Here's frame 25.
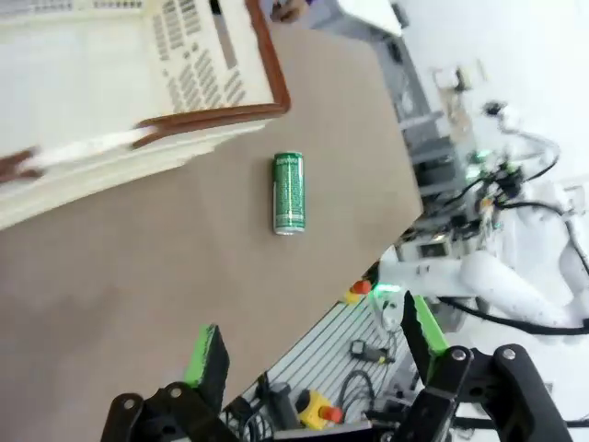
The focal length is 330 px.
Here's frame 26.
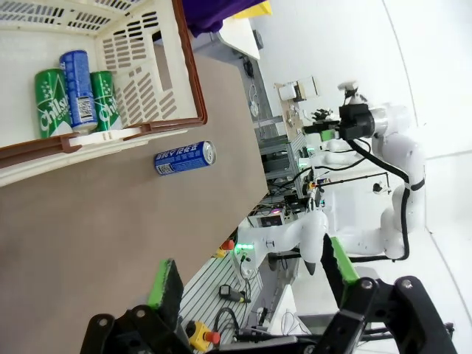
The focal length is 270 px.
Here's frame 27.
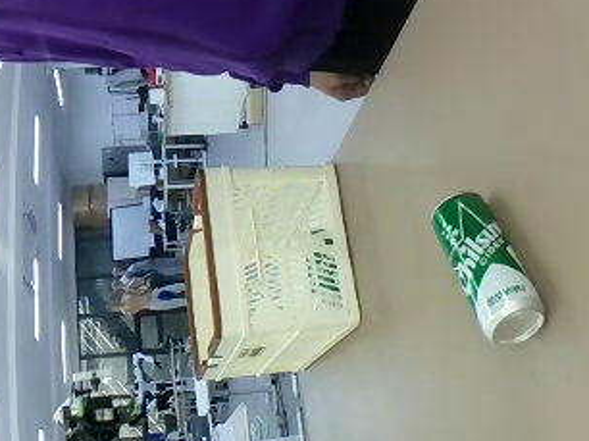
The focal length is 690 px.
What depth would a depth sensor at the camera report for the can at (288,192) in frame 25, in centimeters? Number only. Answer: 52.8
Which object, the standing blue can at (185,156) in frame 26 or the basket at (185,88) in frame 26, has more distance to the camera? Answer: standing blue can
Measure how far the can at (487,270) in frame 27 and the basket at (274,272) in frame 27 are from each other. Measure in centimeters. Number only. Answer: 46.0
